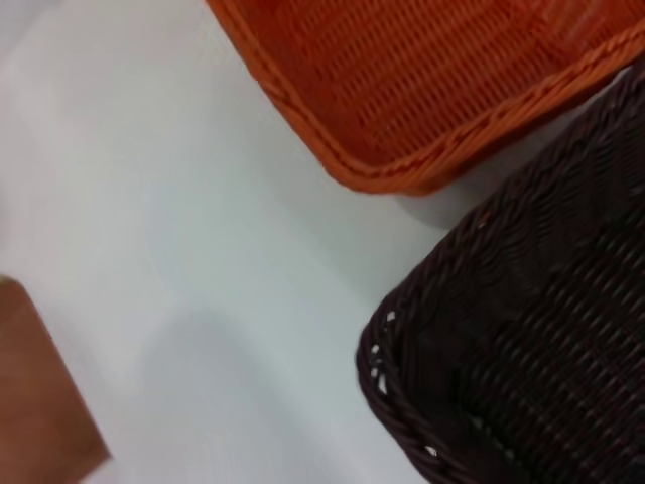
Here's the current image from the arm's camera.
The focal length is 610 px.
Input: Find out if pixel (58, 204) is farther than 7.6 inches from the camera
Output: Yep.
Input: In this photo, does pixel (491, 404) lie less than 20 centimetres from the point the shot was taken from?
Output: Nope.
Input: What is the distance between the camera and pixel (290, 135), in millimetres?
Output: 430
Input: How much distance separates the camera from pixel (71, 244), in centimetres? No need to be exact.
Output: 44
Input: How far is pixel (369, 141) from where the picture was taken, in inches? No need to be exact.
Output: 16
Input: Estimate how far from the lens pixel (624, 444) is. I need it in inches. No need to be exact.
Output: 12
